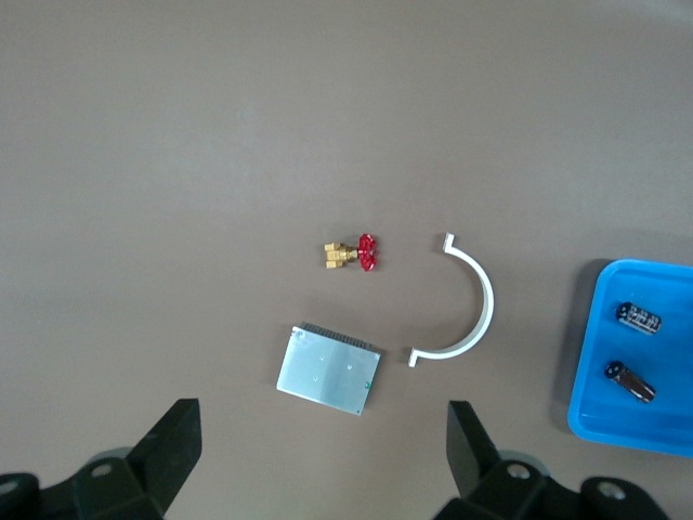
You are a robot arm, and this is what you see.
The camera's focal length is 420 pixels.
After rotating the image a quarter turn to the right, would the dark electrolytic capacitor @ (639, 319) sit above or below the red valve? Below.
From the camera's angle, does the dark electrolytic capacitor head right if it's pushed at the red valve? No.
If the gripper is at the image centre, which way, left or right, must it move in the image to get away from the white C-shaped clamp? Left.
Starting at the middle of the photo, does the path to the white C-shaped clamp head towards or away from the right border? Towards.
